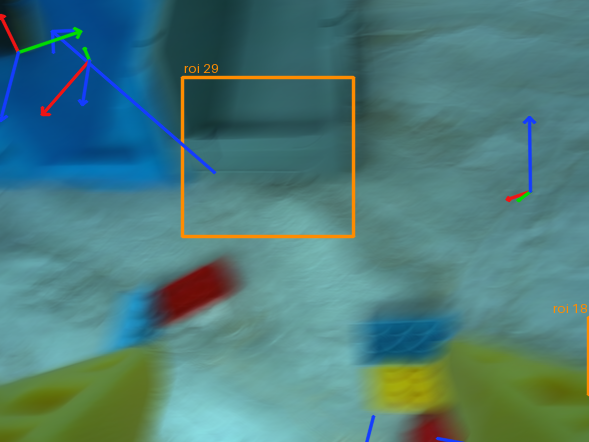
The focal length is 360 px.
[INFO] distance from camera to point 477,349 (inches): 3.2
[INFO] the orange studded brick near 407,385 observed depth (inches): 10.0
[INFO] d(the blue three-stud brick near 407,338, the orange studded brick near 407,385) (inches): 1.3
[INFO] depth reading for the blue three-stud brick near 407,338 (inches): 10.2
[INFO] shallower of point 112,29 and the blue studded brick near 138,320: blue studded brick near 138,320
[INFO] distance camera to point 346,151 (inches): 10.2
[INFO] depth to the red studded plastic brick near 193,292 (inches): 12.3
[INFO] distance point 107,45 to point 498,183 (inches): 16.7
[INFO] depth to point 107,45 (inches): 15.7
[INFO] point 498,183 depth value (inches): 11.4
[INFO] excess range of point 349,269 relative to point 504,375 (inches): 9.2
